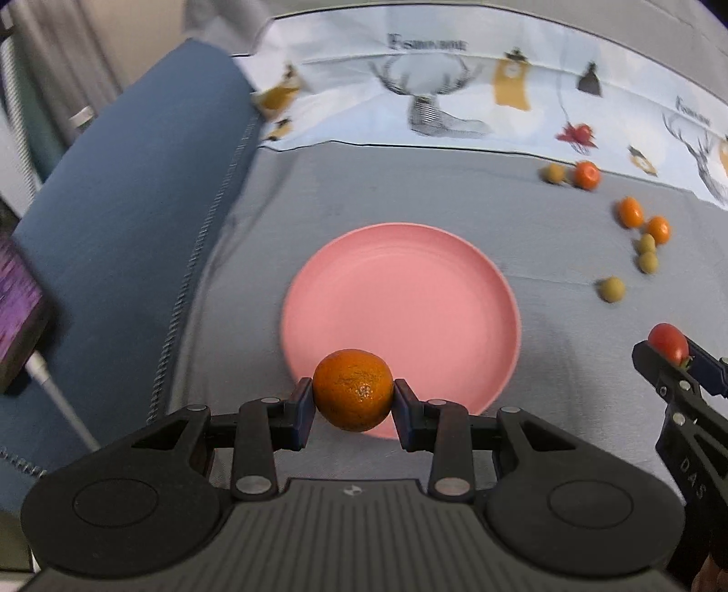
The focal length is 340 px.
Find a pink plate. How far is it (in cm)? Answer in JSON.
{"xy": [410, 294], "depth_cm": 30.6}
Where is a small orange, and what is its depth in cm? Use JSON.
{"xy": [352, 381], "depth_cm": 12.6}
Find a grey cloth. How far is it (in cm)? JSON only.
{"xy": [552, 239], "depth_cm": 33.3}
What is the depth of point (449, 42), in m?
0.398
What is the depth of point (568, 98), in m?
0.434
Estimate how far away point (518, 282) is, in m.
0.311
